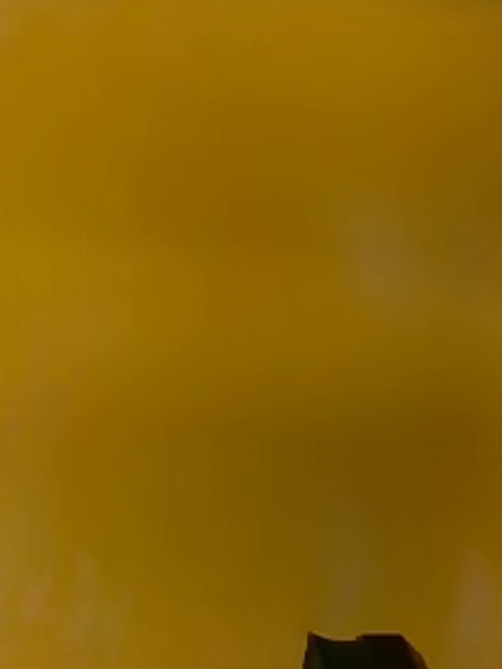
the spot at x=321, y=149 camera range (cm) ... 24.1
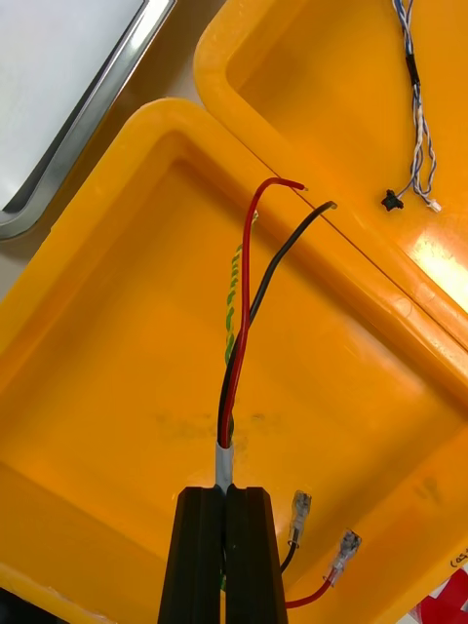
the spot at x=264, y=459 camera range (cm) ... 30.7
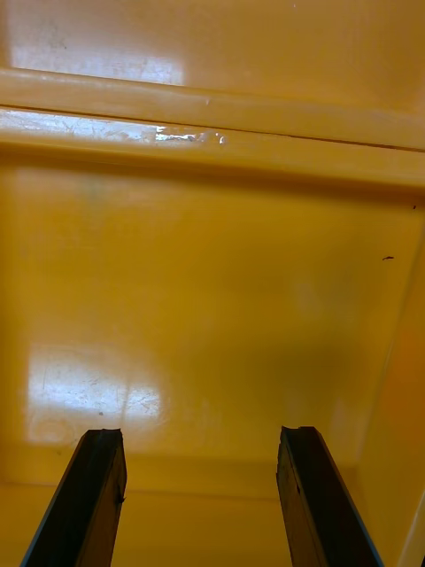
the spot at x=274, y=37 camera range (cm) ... 20.1
